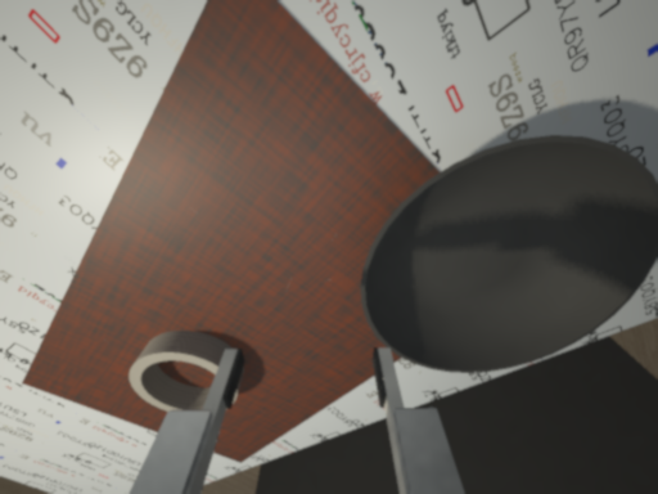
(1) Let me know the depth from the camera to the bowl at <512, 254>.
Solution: The bowl at <512, 254> appears at a camera distance of 7.9 in.
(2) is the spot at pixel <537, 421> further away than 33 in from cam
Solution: no
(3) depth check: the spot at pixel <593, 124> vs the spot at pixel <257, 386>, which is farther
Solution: Checking the spot at pixel <593, 124> against the spot at pixel <257, 386>, the farther from the camera turns out to be the spot at pixel <257, 386>.
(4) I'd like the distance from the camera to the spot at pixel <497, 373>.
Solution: The estimated depth of the spot at pixel <497, 373> from the camera is 10.9 in.
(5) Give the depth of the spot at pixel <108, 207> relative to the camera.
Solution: The distance between the camera and the spot at pixel <108, 207> comes out to 7.4 in.
